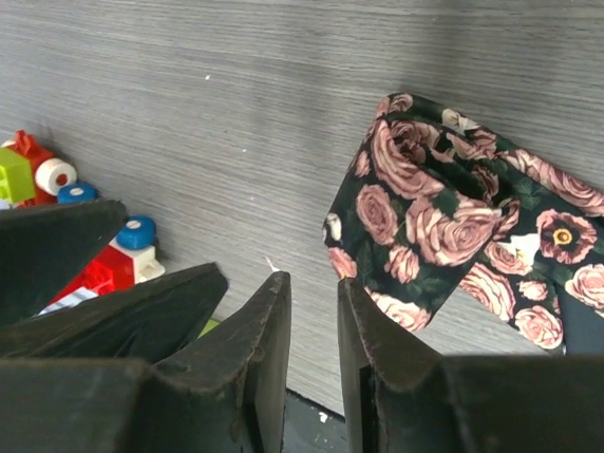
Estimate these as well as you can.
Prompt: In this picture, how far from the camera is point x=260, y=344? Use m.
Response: 0.088 metres

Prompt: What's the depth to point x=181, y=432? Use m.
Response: 0.046 metres

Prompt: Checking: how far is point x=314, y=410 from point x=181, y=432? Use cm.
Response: 31.1 centimetres

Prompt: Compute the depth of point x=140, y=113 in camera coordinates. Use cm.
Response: 30.5 centimetres

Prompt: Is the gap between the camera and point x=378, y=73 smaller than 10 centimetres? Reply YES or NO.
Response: NO

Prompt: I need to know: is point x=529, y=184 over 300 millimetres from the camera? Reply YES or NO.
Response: NO

